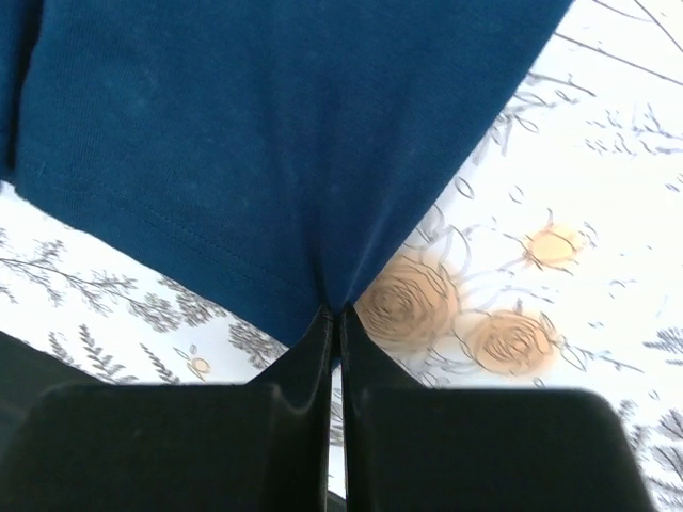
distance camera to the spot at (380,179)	5 in
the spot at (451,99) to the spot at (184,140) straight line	3 in
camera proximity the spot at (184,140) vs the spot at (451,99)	the spot at (451,99)
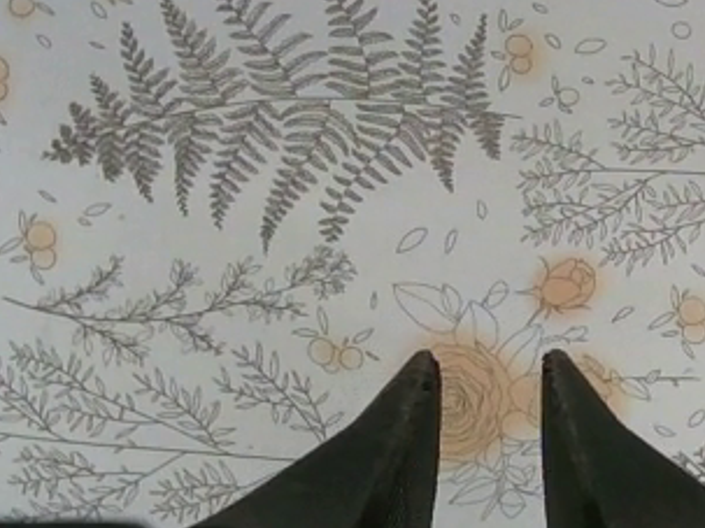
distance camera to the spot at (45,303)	13 in
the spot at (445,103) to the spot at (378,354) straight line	4 in
